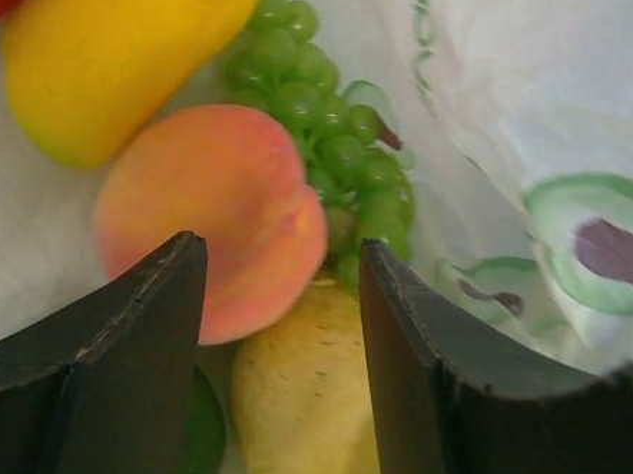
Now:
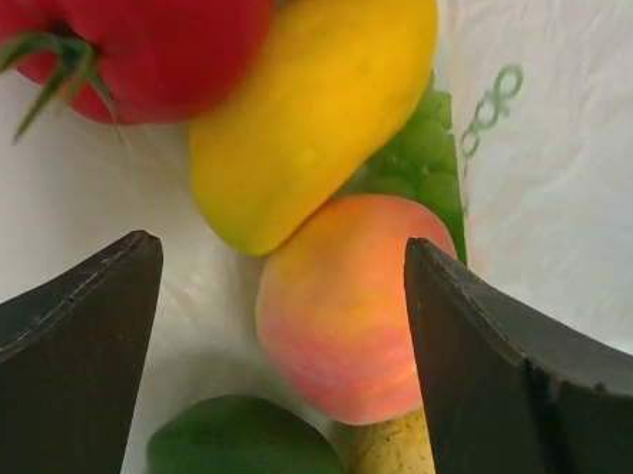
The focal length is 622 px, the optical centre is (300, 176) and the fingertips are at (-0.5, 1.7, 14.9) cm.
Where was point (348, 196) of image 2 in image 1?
[186, 107]
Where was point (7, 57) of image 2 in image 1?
out of view
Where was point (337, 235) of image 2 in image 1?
[175, 147]
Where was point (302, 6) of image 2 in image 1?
out of view
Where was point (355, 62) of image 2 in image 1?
out of view
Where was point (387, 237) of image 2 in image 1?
[231, 147]
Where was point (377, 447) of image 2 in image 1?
[241, 370]
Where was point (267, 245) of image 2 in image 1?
[99, 161]
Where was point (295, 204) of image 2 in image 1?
[121, 113]
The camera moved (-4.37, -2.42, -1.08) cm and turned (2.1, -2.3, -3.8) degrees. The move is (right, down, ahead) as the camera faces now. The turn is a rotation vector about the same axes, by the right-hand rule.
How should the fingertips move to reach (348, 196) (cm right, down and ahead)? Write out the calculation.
Match in image 1: (186, 107)
Lens distortion: small
With the camera's turn undone = (186, 107) rotated by (-2.1, 2.3, 3.8) degrees = (216, 124)
Shift in x = 216 - 348 = -132 px
Pixels from centre = 216 - 300 = -84 px
Depth = (focal length * move right - pixels from centre * move ahead) / shift = (622 * (-4.37) - (-84) * (-1.08)) / (-132) = (-2718.14 - 90.72) / (-132) = -2808.86 / (-132) = 21.3 cm
Right of the camera = (x - centre x) * depth / focal length = (348 - 300) * 21.3 / 622 = 1.6 cm
Down from the camera = (y - centre y) * depth / focal length = (196 - 176) * 21.3 / 622 = 0.7 cm
From the fingertips = (right, down, depth) - fingertips = (1.6, 0.7, 21.3) - (-0.5, 1.7, 14.9) = (2.1, -1.0, 6.4) cm
Between the fingers? no
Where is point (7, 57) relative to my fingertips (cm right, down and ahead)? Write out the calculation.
Match in image 1: out of view, so can't triangulate
Depth by eye ~ 16.3 cm
Right of the camera = (x - centre x) * depth / focal length = (7 - 300) * 16.3 / 622 = -7.7 cm
Down from the camera = (y - centre y) * depth / focal length = (57 - 176) * 16.3 / 622 = -3.1 cm
From the fingertips = (right, down, depth) - fingertips = (-7.7, -3.1, 16.3) - (-0.5, 1.7, 14.9) = (-7.2, -4.8, 1.4) cm
Between the fingers? no
